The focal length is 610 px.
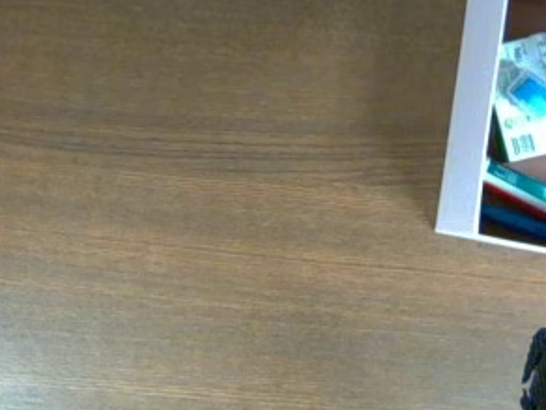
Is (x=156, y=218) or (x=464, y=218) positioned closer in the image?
(x=464, y=218)

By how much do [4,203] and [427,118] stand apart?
1.106 ft

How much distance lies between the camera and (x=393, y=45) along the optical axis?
1.544 ft

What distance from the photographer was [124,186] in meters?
0.471

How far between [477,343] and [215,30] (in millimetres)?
310

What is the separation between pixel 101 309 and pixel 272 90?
0.214m

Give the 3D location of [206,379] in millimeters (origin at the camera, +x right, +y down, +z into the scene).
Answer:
(-51, 130, 467)

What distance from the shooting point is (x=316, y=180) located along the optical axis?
46.9 centimetres

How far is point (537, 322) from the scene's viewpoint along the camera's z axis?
0.465m

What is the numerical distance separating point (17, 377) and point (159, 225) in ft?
0.523

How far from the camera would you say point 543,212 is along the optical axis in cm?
44.8

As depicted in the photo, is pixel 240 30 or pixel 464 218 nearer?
pixel 464 218

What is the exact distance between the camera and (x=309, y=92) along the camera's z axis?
0.471 metres

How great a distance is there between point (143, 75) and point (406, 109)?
20.8cm

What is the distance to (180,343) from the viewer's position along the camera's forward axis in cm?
46.8

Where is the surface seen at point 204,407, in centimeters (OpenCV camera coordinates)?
(-5.2, 15.0, 46.7)

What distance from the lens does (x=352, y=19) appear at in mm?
471

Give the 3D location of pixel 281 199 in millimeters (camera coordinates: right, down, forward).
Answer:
(6, -5, 469)

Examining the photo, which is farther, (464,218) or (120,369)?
(120,369)

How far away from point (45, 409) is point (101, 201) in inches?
6.42

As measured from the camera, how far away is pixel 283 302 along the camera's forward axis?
1.534ft
